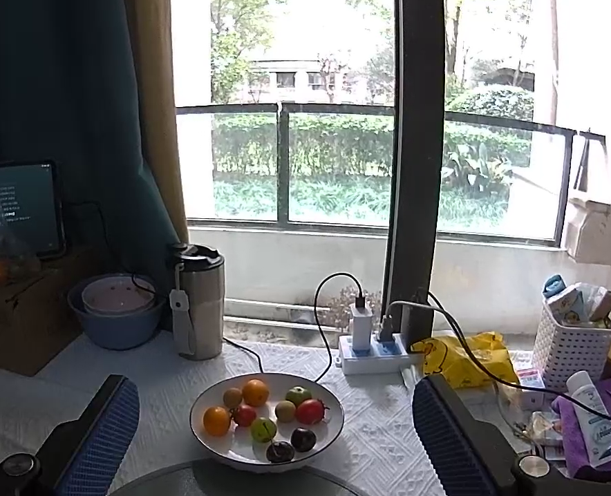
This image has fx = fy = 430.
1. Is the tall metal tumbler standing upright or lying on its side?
Standing upright
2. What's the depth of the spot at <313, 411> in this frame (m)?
0.47 m
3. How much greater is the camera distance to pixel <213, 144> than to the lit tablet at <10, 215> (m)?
1.51 m
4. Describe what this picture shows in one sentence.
A plate of colourful small fruits sits on a white cloth in front of a window, with a metal tumbler, bowls, a power strip and a basket of items around it, and two gripper fingers in the foreground.
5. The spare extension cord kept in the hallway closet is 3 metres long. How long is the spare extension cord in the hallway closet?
The spare extension cord is 3 metres long.
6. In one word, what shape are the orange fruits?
Round
